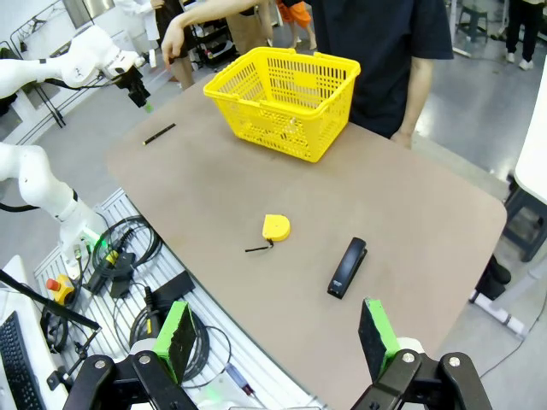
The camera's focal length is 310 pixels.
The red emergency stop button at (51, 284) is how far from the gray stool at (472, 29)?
417.2 centimetres
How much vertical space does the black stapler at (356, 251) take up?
5.3 centimetres
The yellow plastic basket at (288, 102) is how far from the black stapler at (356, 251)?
56.9 centimetres
